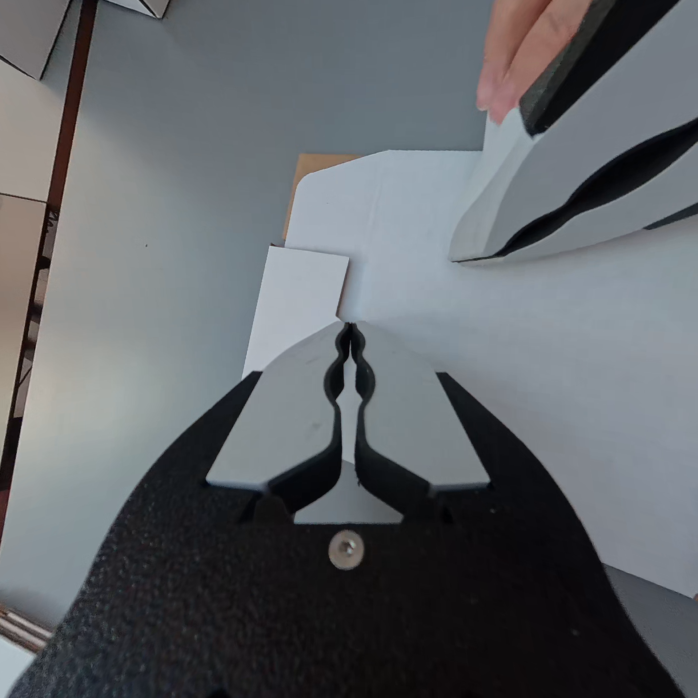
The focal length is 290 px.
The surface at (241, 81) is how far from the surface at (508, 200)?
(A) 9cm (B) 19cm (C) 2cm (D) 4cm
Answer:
(B)
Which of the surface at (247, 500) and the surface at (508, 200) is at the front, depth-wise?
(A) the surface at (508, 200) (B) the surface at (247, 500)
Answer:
(B)
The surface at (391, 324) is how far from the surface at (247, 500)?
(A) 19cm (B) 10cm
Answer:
(B)
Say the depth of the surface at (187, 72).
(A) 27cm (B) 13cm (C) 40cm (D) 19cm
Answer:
(D)
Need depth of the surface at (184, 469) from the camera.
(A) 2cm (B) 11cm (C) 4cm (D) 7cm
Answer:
(D)
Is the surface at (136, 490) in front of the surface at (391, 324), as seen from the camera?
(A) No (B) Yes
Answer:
(B)
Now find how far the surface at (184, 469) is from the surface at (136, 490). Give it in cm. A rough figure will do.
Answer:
1cm.
